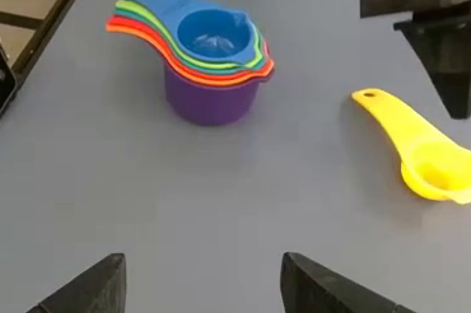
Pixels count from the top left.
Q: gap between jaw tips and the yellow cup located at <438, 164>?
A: 27.9 cm
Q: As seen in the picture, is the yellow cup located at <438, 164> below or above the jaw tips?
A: above
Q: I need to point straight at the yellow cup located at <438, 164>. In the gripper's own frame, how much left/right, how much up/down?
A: right 18.7 cm / down 2.3 cm
